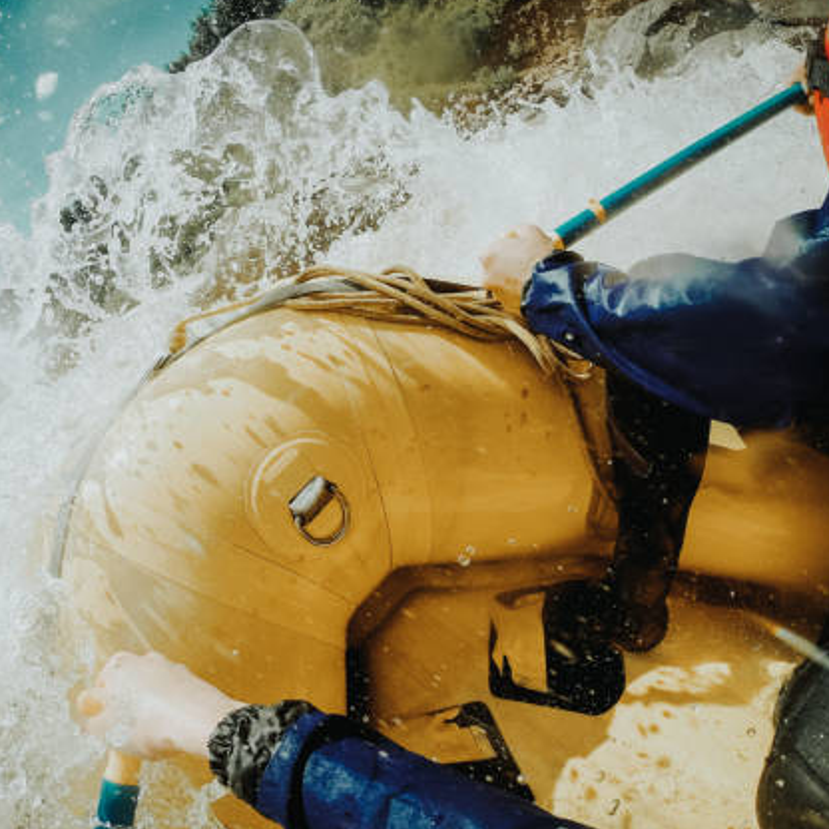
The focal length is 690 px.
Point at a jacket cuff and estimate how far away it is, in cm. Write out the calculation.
Location: (293, 774)
Edge pixels: (281, 826), (321, 712)
Apparent span = sqrt((321 - 281)^2 + (826 - 712)^2) = 121 px
True span ≈ 11.9 cm
Depth = focal length * true span / apparent span = 690 * 11.9 / 121 = 67.9 cm
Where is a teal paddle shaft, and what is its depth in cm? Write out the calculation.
Location: (676, 166)
Edge pixels: (560, 236), (804, 86)
Apparent span = sqrt((804 - 560)^2 + (236 - 86)^2) = 286 px
True span ≈ 46.5 cm
Depth = focal length * true span / apparent span = 690 * 46.5 / 286 = 112.2 cm
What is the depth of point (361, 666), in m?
1.126
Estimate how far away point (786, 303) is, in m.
0.736
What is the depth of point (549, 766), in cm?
102.7
